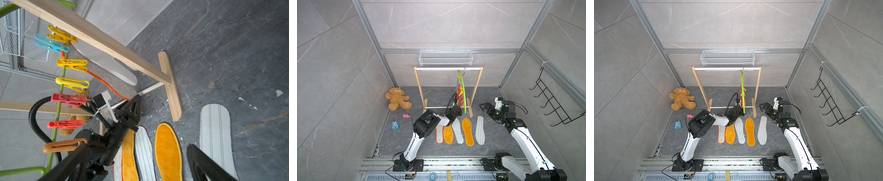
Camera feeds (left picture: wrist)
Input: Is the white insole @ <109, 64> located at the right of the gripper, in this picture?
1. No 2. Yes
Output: 1
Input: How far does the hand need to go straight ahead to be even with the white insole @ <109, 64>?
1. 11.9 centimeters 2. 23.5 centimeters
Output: 2
